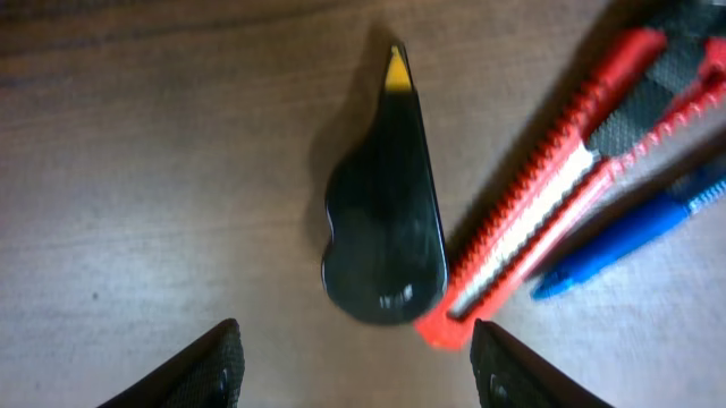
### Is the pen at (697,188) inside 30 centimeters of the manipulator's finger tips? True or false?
True.

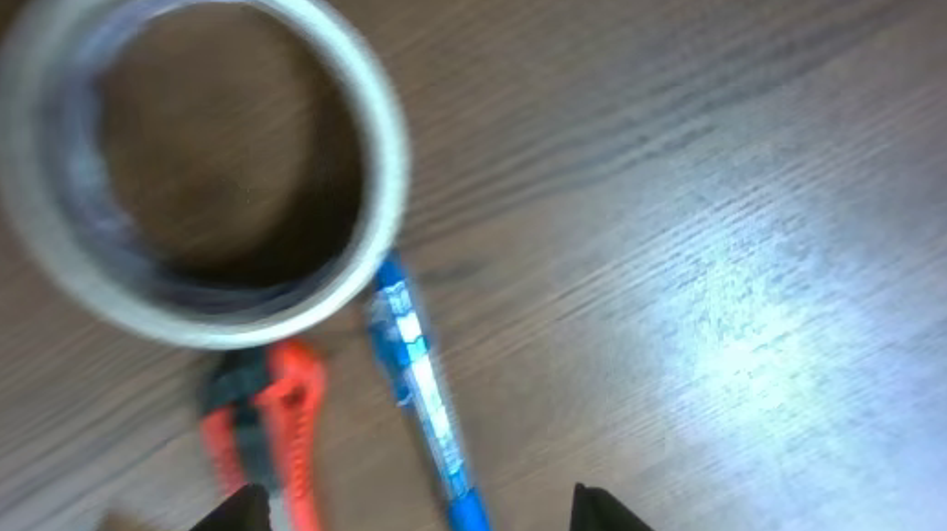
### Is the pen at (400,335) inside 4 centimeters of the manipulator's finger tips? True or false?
False.

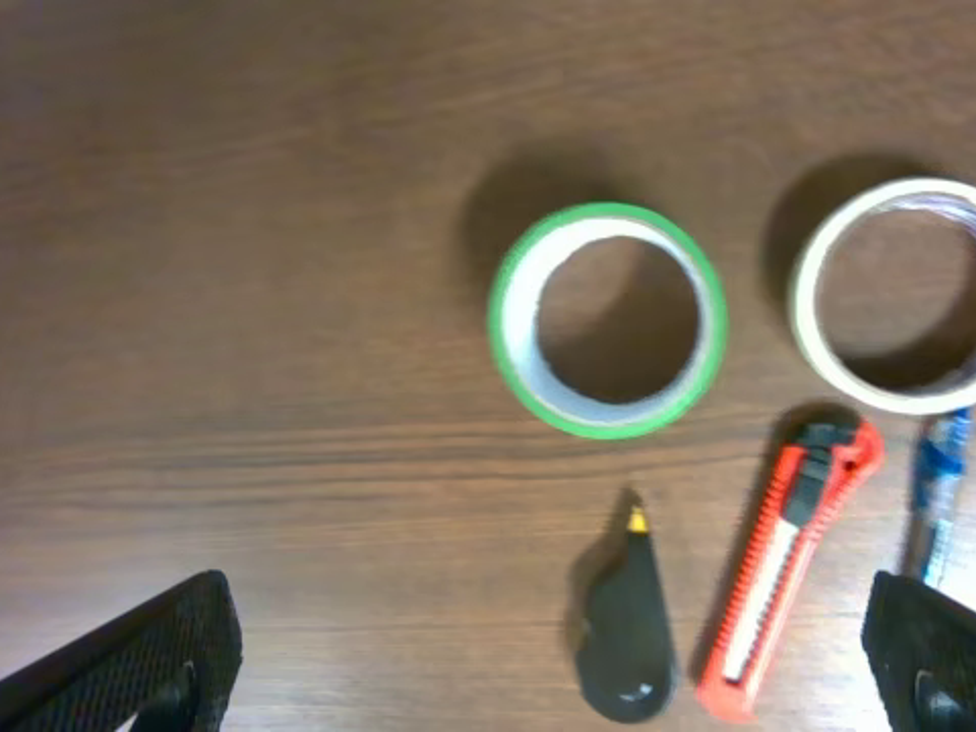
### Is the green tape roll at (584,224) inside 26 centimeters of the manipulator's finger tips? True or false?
True.

